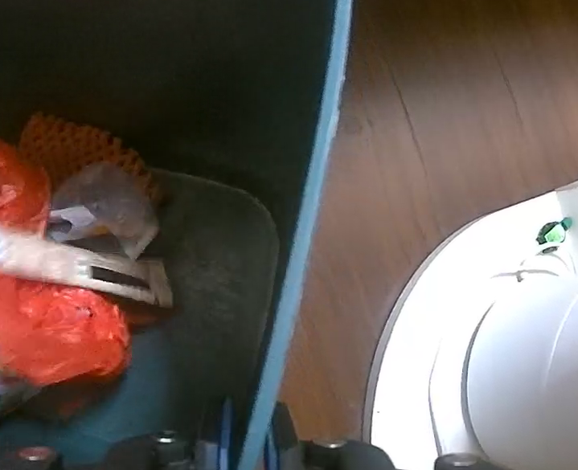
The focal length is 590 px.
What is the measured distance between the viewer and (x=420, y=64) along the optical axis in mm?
507

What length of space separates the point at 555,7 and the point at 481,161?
236 mm

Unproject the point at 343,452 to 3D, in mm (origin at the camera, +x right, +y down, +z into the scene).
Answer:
(10, 37, 99)

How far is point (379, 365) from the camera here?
43.2 centimetres

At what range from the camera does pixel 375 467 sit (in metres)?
0.09

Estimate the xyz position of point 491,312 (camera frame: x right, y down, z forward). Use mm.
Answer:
(160, 59, 453)

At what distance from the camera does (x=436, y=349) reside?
445 millimetres

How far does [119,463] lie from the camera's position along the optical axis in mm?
86

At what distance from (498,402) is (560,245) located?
0.558 feet

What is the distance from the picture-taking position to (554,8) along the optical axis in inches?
23.09

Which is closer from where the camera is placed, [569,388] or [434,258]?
[569,388]

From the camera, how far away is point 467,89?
52.2 centimetres

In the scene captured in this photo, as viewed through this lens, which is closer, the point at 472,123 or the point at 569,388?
the point at 569,388

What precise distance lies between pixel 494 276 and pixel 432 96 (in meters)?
0.16

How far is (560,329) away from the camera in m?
0.37

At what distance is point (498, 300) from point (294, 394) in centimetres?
17.9
